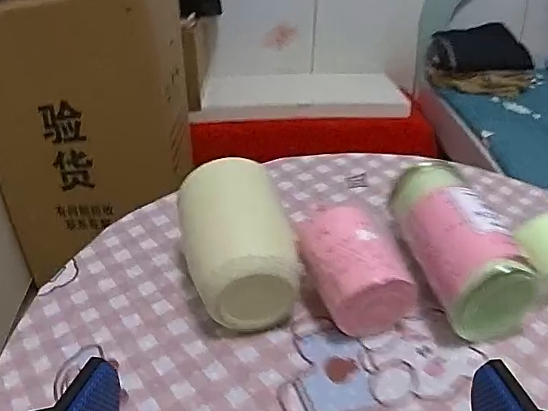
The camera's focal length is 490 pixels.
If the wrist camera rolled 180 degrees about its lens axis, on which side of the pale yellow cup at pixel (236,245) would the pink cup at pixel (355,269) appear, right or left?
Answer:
Left.
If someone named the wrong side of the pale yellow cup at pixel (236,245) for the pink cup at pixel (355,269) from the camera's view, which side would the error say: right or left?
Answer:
Left.
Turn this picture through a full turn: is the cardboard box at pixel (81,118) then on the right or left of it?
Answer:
Left.
